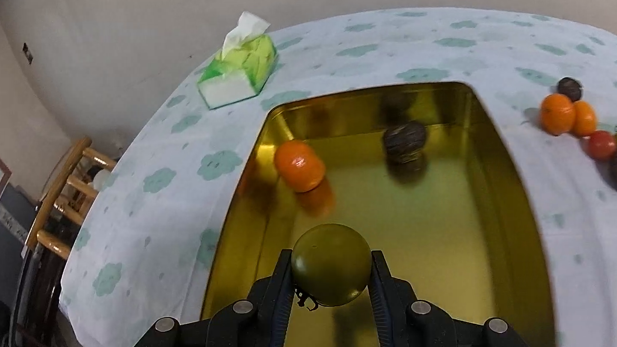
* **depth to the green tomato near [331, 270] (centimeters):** 10
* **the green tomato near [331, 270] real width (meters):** 0.03
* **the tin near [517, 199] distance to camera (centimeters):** 12
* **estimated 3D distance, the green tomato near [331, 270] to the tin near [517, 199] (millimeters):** 111
